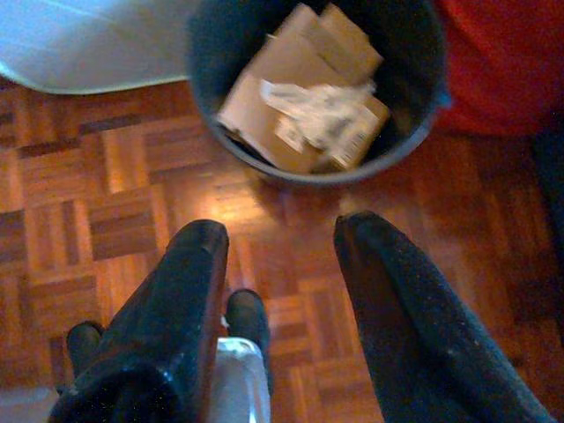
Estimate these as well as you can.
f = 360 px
Input: Let me know the depth of the printed white paper at pixel (321,115). I need it in cm. Round it. Format: JSON
Output: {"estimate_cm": 52}
Input: Need depth of the bin at pixel (424,115) from the camera. I need it in cm. Round it. Format: JSON
Output: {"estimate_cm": 39}
Input: Could you estimate how far the spot at (268,18) is from the camera? I need it in cm. Round it. Format: JSON
Output: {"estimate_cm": 51}
Input: I want to know how far the spot at (150,172) is from the camera. I need it in cm. Round it. Format: JSON
Output: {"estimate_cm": 67}
